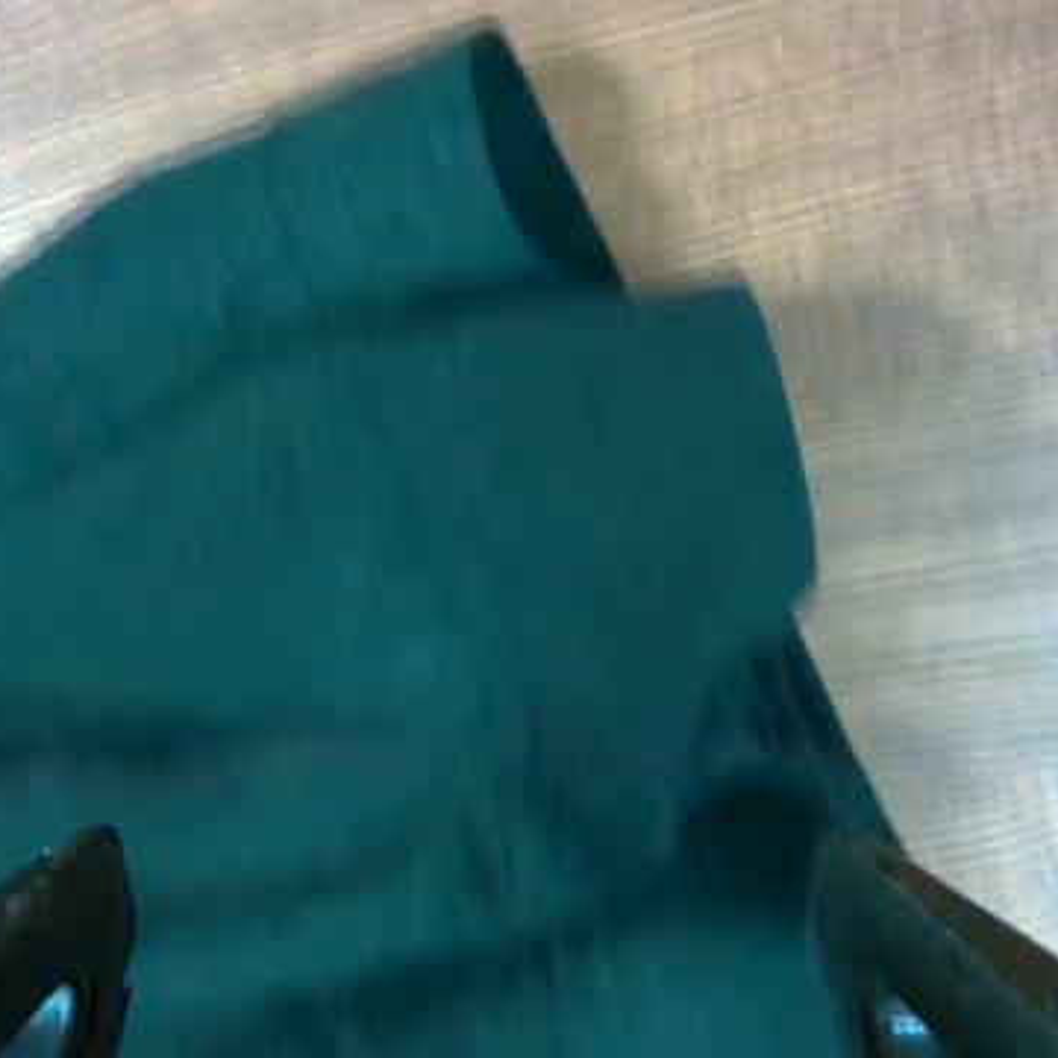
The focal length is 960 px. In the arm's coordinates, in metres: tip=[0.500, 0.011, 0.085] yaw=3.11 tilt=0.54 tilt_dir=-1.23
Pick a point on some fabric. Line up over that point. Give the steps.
Fabric: at (254, 545)
Where the gripper would land: (583, 751)
Offset right in the image ~ -0.066 m
Offset up in the image ~ 0.037 m
Image right, in the arm's axes = (cos(yaw), sin(yaw)) = (cos(3.11), sin(3.11)) = (-1.000, 0.032)
Image up, in the arm's axes = (-sin(yaw), cos(yaw)) = (-0.032, -1.000)
Move = offset right * image right + offset up * image up = -0.066 * (-1.000, 0.032) + 0.037 * (-0.032, -1.000) = (0.065, -0.039) m
Target = tip + move = (0.500, 0.011) + (0.065, -0.039) = (0.565, -0.028) m
Length of the move = sqrt(0.065**2 + (-0.039)**2) = 0.076 m
Lined up already (within 0.02 m)? 0.076 >= 0.02, so no
